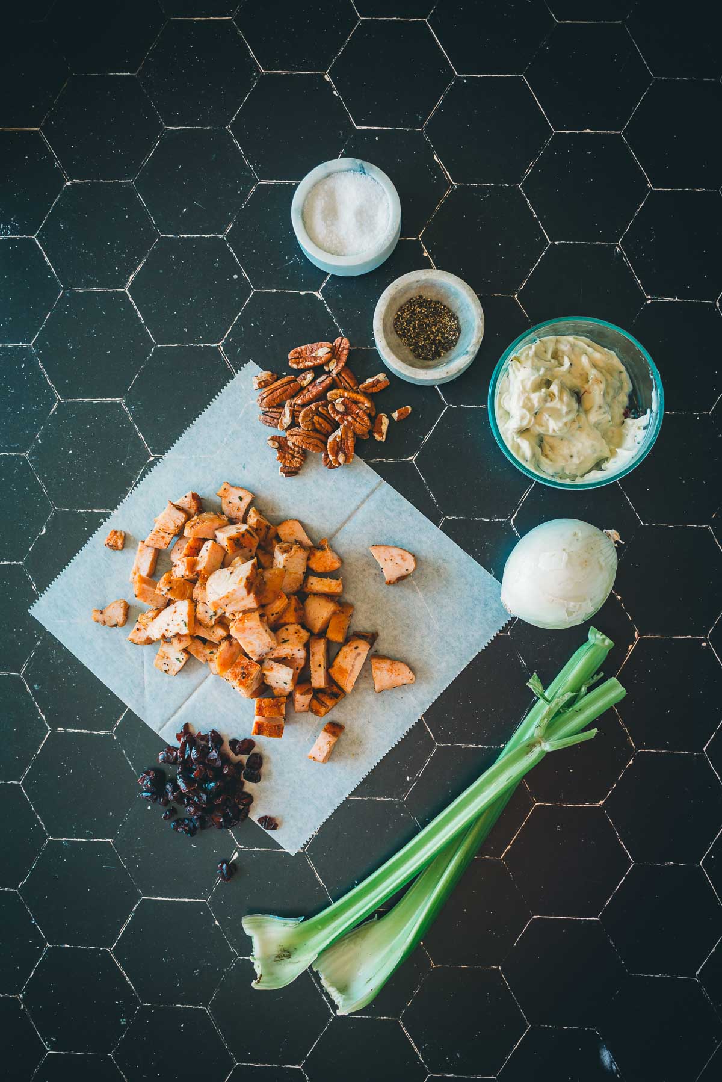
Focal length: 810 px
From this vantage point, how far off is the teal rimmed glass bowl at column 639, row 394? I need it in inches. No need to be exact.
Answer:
about 22 inches
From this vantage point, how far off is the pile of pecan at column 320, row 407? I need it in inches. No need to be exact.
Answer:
about 22 inches
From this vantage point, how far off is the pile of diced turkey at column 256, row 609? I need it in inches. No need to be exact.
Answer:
about 21 inches
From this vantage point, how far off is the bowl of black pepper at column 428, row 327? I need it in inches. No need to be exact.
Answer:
about 22 inches
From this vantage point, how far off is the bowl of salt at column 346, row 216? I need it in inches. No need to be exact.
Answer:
about 22 inches
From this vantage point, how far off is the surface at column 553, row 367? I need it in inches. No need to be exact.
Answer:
about 21 inches
